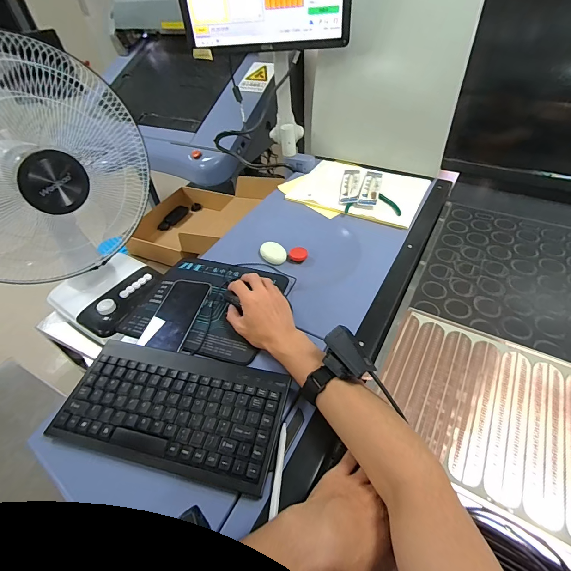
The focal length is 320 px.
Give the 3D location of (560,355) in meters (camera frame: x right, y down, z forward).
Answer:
(0.413, 0.106, 0.481)

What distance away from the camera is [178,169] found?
148.2 centimetres

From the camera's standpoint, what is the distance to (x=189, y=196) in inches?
54.24

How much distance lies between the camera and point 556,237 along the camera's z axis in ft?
2.215

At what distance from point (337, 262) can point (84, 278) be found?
72.6 centimetres

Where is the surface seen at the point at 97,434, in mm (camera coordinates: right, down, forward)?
(-237, 188, 404)

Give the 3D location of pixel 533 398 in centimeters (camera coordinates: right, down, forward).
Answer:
(33.5, 15.3, 43.2)

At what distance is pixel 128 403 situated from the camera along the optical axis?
42.9cm

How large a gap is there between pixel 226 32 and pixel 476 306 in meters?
0.805

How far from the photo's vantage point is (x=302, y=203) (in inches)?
31.99

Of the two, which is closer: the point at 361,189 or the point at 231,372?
the point at 231,372

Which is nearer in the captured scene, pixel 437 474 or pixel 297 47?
pixel 437 474

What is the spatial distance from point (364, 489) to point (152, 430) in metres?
0.262

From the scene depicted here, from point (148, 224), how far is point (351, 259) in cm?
91.3

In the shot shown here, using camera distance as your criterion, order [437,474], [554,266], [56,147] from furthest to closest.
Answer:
[56,147] > [554,266] > [437,474]

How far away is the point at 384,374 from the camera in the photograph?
46.8cm

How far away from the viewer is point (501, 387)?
445 millimetres

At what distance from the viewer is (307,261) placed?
69.3 cm

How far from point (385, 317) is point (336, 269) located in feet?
0.520

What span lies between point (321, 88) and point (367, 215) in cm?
38.6

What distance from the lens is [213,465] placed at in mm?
372

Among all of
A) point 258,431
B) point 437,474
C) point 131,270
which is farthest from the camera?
point 131,270

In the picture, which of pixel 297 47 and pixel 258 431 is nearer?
pixel 258 431
